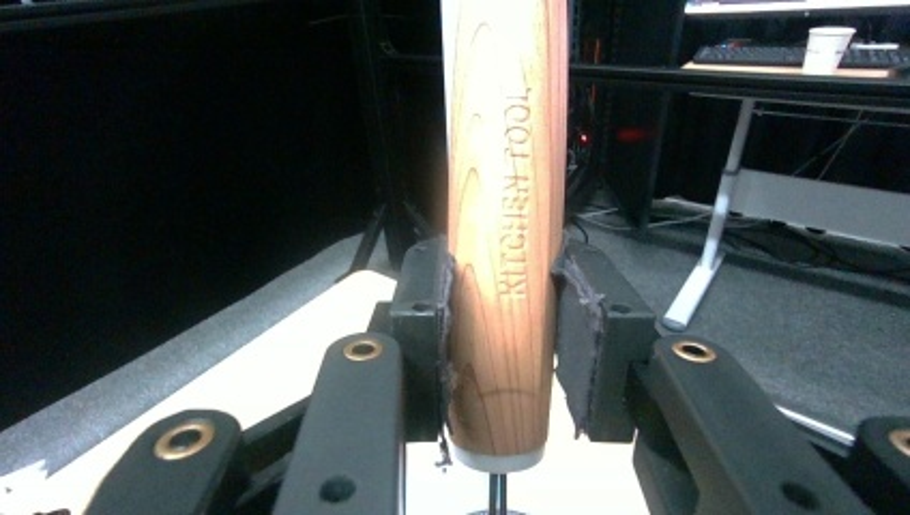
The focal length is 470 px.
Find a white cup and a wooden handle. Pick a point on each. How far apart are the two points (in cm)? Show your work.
White cup: at (829, 37), depth ≈ 92.9 cm
Wooden handle: at (507, 39), depth ≈ 9.0 cm
Gap across the image ≈ 84.7 cm
Depth gap = 92.9 - 9.0 = 83.9 cm
Distance = sqrt(gap across the image^2 + depth gap^2) = sqrt(84.7^2 + 83.9^2) = 119.2 cm
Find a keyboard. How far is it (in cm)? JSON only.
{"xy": [728, 56], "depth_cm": 116.1}
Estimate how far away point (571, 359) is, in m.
0.090
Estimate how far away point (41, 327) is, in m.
1.099
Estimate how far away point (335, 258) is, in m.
1.834
